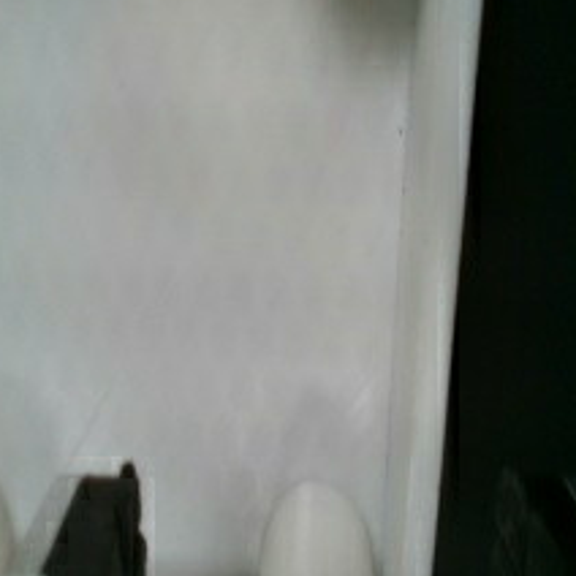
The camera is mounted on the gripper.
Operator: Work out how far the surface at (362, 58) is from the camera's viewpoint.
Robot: About 10.3 centimeters.
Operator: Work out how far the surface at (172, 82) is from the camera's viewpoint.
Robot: About 10.8 centimeters.
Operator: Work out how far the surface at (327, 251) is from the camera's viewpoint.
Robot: About 11.4 centimeters.
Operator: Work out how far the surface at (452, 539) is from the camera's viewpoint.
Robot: About 12.8 centimeters.
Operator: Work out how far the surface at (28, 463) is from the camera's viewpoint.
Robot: About 13.2 centimeters.
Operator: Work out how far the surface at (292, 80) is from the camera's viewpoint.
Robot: About 10.6 centimeters.
